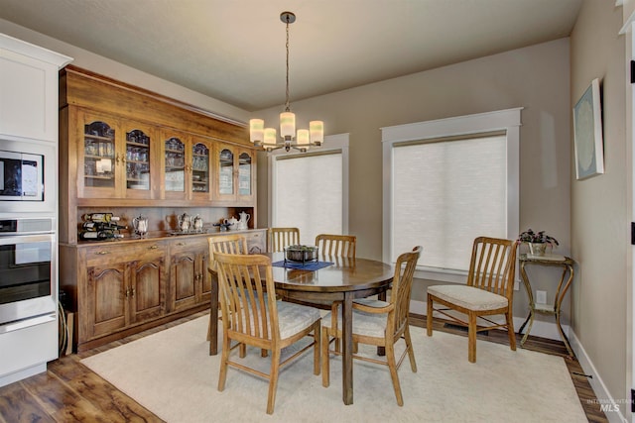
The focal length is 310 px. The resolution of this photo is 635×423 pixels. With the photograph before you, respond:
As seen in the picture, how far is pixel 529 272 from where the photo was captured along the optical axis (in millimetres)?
3123

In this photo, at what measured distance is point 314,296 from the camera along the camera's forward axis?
205 centimetres

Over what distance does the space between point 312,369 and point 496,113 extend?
3.04m

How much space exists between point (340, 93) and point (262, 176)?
70.5 inches

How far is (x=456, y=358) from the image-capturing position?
2.63 m

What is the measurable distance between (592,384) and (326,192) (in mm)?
3261

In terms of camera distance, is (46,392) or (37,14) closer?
(46,392)

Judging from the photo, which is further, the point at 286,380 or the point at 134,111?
the point at 134,111

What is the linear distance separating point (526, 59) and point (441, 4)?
1.31 m

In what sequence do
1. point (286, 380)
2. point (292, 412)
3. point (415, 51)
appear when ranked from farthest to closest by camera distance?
point (415, 51) > point (286, 380) > point (292, 412)

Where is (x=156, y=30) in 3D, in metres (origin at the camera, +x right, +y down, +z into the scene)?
(-1.44, -1.62, 2.79)

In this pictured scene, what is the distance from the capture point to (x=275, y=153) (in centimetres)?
482

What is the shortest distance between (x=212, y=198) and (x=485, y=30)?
3.52 meters

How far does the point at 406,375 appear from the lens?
236cm

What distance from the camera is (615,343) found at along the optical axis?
1834mm

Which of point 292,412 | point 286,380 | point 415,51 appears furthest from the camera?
point 415,51

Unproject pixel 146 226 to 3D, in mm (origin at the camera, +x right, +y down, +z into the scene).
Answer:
(-1916, 167, 3506)

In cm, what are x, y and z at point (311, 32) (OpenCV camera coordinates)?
(-6, -163, 284)

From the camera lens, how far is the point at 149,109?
337 centimetres

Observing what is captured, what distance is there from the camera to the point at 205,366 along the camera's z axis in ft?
8.21

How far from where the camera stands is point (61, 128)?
9.42 feet

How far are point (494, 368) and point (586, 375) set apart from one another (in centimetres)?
61

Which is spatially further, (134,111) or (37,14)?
(134,111)
